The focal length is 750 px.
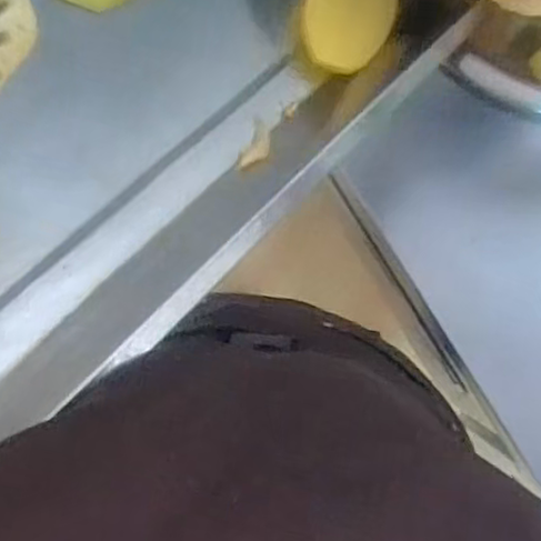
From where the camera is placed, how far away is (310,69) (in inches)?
18.03

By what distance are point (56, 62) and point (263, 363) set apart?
16.5cm

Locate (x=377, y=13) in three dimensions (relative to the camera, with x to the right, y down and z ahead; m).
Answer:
(0.066, -0.153, 0.481)

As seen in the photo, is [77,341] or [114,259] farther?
[114,259]

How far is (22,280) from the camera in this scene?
0.355 m

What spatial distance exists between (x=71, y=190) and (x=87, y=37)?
70 millimetres

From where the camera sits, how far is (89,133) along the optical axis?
1.225 feet

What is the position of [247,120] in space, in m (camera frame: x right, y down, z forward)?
(-0.012, -0.081, 0.432)

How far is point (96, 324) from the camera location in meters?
0.349

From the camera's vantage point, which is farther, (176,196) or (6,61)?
(176,196)

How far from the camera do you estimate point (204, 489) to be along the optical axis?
257 mm

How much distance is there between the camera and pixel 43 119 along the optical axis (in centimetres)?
35.8

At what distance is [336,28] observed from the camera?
18.33 inches

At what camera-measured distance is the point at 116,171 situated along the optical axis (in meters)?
0.383

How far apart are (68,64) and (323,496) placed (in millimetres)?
229

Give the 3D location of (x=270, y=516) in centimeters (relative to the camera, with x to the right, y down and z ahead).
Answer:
(0.0, 8.7, 25.5)

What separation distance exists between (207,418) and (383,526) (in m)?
0.081

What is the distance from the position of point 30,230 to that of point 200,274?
7.9 cm

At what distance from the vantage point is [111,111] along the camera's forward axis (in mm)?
379

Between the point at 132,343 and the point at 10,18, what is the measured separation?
0.486ft
